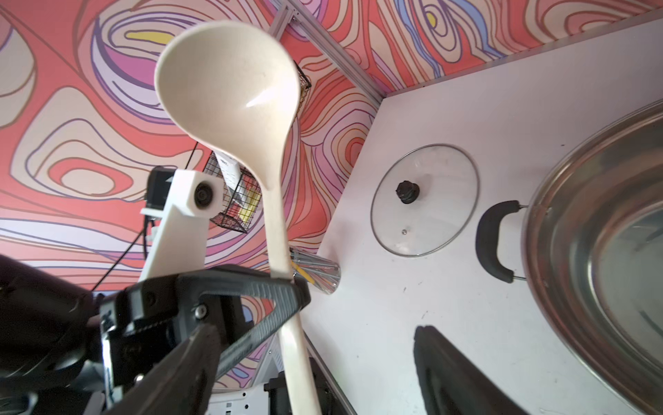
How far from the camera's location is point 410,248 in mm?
485

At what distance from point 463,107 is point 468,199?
0.711 ft

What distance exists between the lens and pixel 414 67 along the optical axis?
25.33 inches

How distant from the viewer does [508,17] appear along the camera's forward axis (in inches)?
17.24

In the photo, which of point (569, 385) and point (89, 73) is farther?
point (89, 73)

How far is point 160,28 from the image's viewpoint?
0.516m

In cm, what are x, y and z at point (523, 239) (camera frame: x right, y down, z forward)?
(22.9, 3.4, 26.0)

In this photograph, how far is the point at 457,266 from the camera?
0.400 meters

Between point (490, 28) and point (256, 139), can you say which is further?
point (490, 28)

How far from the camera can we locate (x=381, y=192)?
0.618 meters

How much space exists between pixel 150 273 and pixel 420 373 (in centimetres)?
17.3

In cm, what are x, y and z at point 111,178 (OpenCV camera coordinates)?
(-47.2, -6.0, 52.4)

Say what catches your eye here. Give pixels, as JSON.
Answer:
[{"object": "glass lid", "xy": [423, 201]}]

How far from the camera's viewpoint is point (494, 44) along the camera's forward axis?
0.490 meters

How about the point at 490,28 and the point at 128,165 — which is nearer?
the point at 490,28

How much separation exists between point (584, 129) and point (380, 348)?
463 mm

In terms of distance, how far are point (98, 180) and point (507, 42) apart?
91.2 centimetres

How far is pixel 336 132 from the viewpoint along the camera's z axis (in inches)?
30.59
